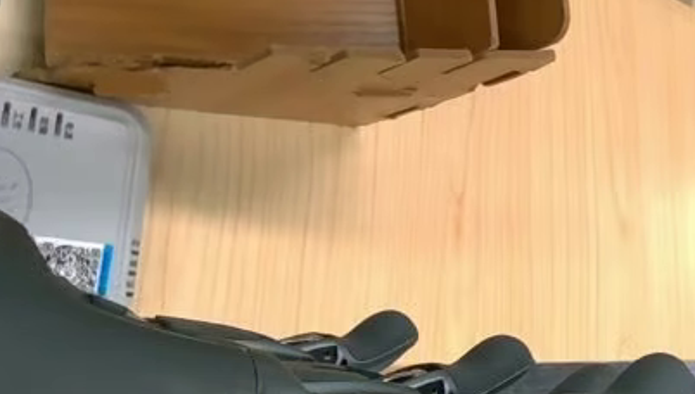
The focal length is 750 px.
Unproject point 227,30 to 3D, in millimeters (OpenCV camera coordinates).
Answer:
(-47, -67, 310)

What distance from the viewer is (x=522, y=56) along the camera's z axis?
0.275 metres

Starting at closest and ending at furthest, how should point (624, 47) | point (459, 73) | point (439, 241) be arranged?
point (459, 73), point (439, 241), point (624, 47)

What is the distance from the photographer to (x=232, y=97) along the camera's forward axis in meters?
0.318

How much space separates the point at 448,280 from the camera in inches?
16.23

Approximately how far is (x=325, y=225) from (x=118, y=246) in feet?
0.384

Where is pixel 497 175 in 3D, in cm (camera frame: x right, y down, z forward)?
(9.1, -1.3, 44.6)

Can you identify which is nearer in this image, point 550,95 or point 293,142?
point 293,142

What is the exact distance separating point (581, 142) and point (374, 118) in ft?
0.642

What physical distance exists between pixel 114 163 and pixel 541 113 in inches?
11.30

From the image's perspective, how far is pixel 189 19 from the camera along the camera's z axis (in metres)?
0.307

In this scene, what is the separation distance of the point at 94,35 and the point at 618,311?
1.215 feet

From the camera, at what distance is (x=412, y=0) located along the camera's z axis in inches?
12.71

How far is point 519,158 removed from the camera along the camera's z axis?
1.505ft

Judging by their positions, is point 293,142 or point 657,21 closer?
point 293,142

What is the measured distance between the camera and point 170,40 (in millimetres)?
304

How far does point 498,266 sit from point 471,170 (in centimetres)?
6.0

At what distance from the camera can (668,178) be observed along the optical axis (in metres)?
0.552

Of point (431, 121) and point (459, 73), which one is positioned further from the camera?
point (431, 121)

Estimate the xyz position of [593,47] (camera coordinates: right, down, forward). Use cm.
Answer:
(17.9, -10.9, 51.9)

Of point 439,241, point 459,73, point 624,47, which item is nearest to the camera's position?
point 459,73

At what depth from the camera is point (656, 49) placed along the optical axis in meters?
0.568

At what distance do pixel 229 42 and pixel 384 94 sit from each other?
0.066 m
